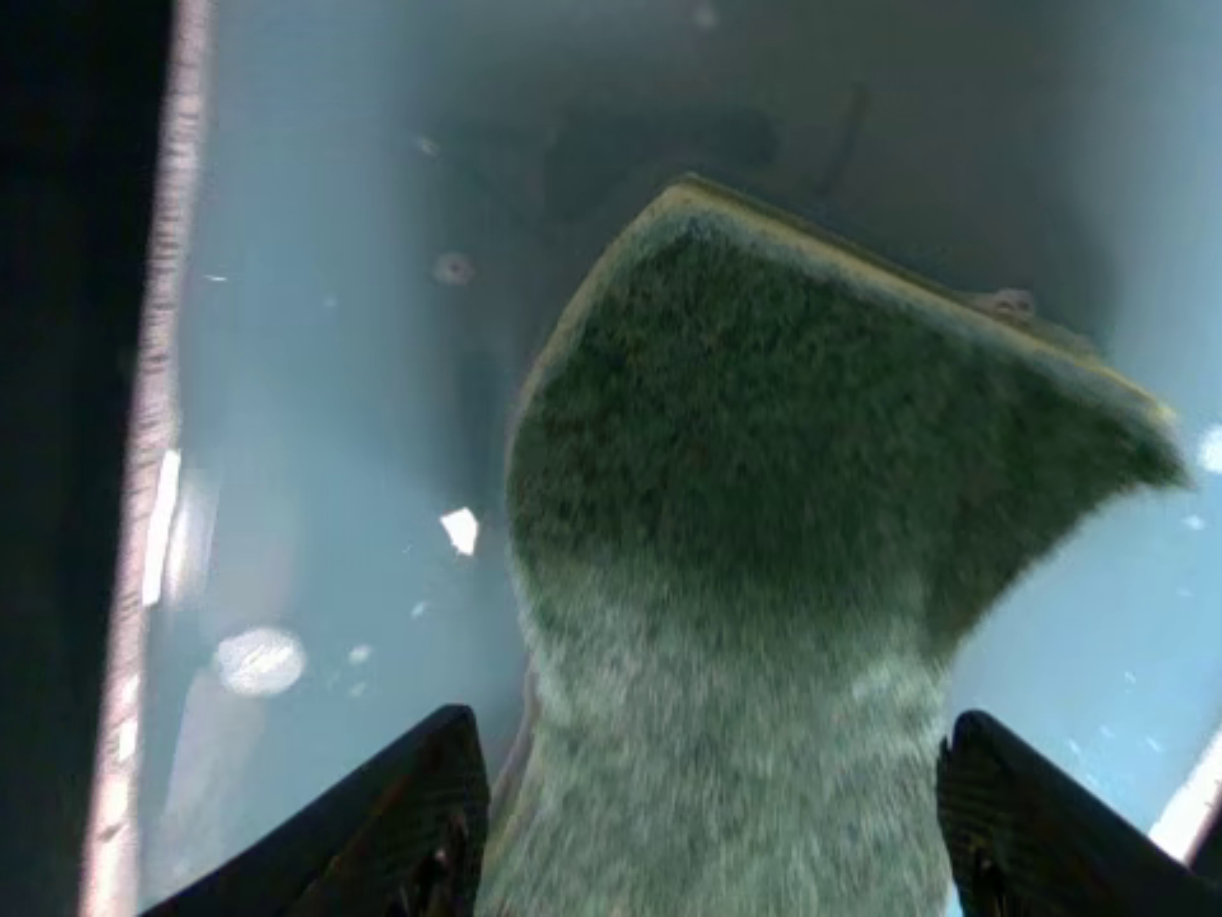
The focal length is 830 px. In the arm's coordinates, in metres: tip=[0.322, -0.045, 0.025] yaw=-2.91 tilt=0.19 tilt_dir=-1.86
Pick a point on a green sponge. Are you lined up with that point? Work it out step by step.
Green sponge: pixel (787, 510)
Where the gripper would land: (702, 717)
Offset right in the picture ~ 0.009 m
Offset up in the picture ~ 0.027 m
Picture right, in the arm's axes = (cos(yaw), sin(yaw)) = (cos(-2.91), sin(-2.91)) = (-0.973, -0.230)
Picture up, in the arm's axes = (-sin(yaw), cos(yaw)) = (0.230, -0.973)
Move = offset right * picture right + offset up * picture up = 0.009 * (-0.973, -0.230) + 0.027 * (0.230, -0.973) = (-0.003, -0.028) m
Goal = tip + move = (0.322, -0.045) + (-0.003, -0.028) = (0.319, -0.073) m
Length of the move = sqrt((-0.003)**2 + (-0.028)**2) = 0.028 m
Lined up (within 0.02 m)? 0.028 >= 0.02, so no
